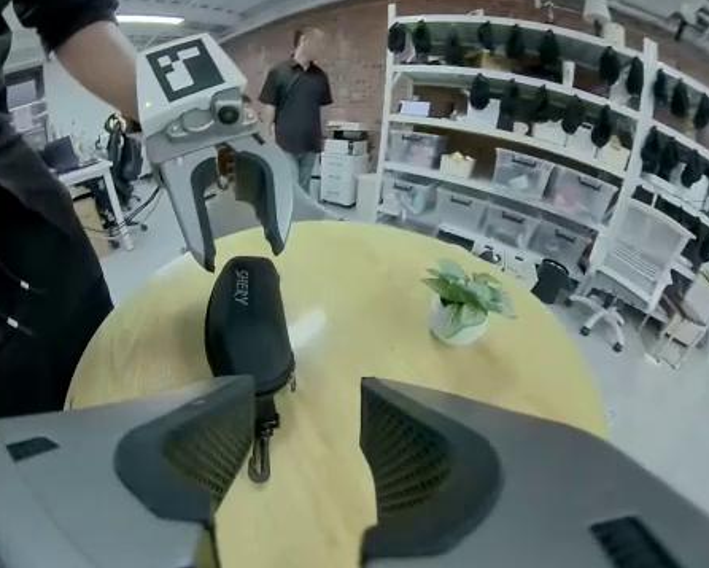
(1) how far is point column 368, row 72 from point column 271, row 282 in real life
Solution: around 125.5 in
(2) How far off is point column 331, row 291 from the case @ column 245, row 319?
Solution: around 5.7 in
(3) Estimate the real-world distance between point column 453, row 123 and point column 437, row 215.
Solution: around 31.7 in
